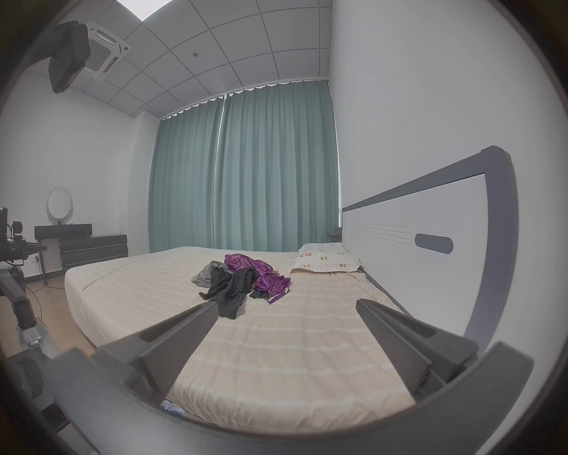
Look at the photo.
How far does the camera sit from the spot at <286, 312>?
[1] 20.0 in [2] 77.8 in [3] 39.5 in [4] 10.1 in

[1] 20.0 in

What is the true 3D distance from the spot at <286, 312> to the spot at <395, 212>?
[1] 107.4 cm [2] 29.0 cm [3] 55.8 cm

[3] 55.8 cm

